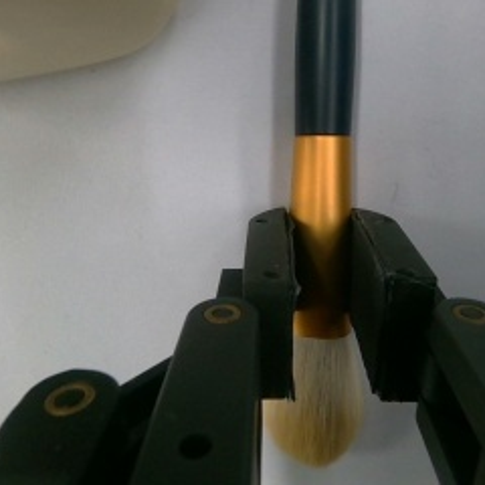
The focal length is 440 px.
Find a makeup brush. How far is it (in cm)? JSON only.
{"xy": [314, 421], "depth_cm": 9.7}
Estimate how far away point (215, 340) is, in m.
0.065
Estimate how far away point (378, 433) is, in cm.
12.1
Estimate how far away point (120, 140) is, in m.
0.110
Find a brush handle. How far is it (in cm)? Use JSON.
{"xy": [326, 65], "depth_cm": 8.4}
